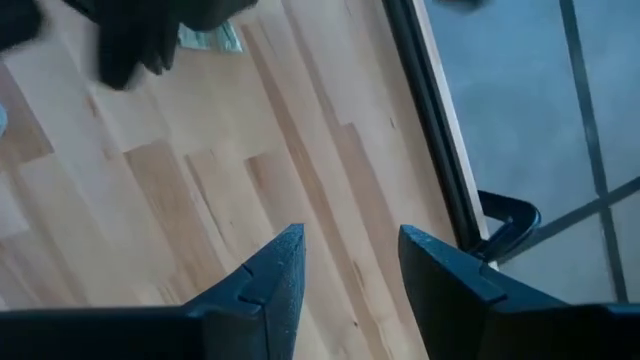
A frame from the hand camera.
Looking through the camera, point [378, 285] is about 357 mm away.
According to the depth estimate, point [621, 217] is 1717 mm from the camera.
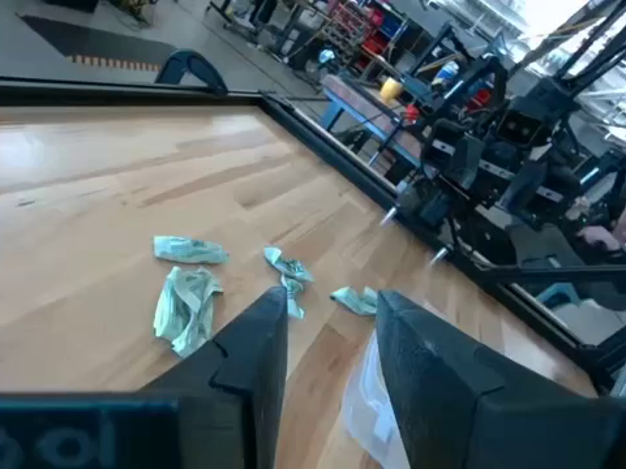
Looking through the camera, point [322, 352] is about 346 mm away.
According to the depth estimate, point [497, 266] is 727 mm from the camera.
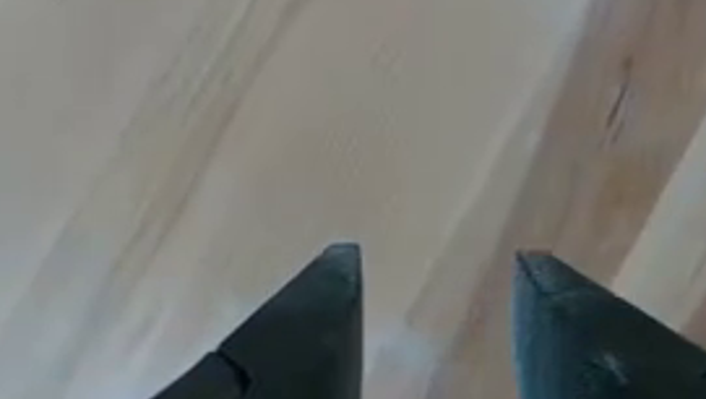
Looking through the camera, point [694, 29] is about 229 mm away.
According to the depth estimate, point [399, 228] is 226 mm from the camera.
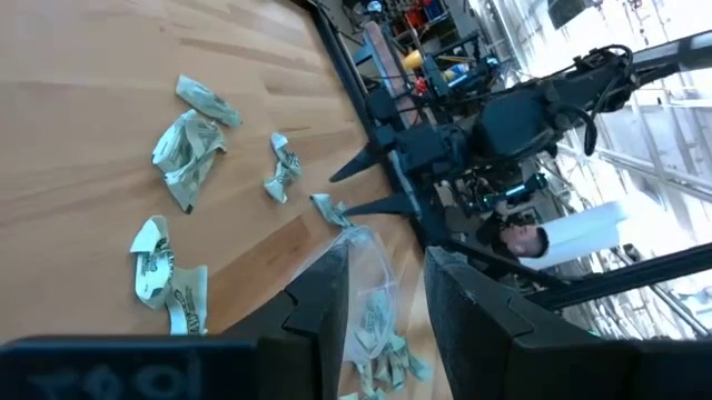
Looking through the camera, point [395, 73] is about 1789 mm away.
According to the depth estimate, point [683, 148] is 3464 mm from the camera.
